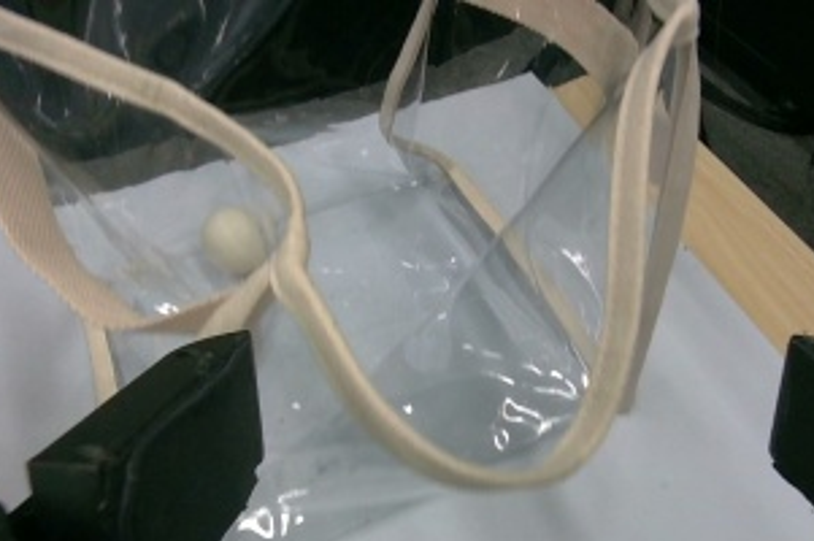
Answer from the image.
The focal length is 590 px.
To place the bag seen at column 417, row 220 at the cream-white ball, which direction across the image would it travel, left or right?
[1] right [2] left
2
Is the cream-white ball narrow enough for a parallel gripper with a 0.06 metres stroke?
[1] No [2] Yes
2
